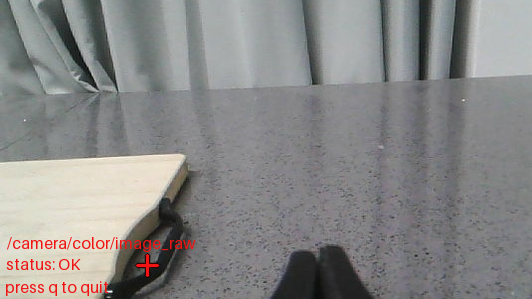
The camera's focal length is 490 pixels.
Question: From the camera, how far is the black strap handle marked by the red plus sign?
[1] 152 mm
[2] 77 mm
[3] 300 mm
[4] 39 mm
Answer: 3

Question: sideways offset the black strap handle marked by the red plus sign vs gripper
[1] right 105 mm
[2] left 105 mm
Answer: 2

